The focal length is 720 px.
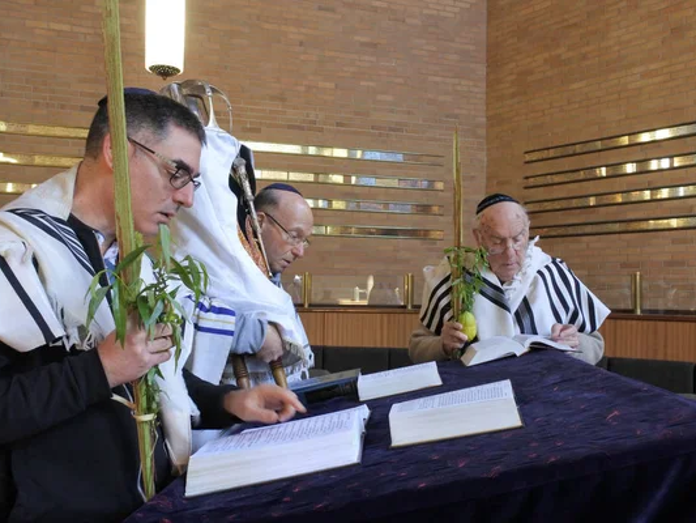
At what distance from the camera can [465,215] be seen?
9.58 meters

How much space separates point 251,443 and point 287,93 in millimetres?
8066

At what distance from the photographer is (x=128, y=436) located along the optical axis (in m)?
1.39

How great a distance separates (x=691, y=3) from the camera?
791 centimetres

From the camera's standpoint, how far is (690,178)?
25.7 ft

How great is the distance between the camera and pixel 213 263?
87.4 inches

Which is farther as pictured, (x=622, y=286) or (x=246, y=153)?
(x=622, y=286)

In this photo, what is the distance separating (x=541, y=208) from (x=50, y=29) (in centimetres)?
620

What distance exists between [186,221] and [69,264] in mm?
839

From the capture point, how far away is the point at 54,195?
1.54 meters

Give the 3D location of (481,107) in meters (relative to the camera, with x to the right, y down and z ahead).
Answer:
(1.83, -2.11, 9.92)

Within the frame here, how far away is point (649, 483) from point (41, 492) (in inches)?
41.2

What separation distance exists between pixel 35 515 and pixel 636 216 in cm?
806

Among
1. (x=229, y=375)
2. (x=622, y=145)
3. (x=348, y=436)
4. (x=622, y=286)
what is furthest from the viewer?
(x=622, y=145)

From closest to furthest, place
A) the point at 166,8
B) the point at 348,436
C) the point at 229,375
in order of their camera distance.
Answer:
the point at 348,436 → the point at 229,375 → the point at 166,8

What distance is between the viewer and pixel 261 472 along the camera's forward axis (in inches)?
47.6

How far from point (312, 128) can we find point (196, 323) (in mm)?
7332

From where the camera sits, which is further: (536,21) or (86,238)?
(536,21)

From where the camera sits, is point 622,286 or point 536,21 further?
point 536,21

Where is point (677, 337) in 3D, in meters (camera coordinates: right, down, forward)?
(2.54, 0.59, 5.55)

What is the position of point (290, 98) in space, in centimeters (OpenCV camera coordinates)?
(-72, -202, 903)

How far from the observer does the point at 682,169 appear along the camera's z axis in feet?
26.0

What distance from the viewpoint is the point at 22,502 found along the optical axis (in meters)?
1.26
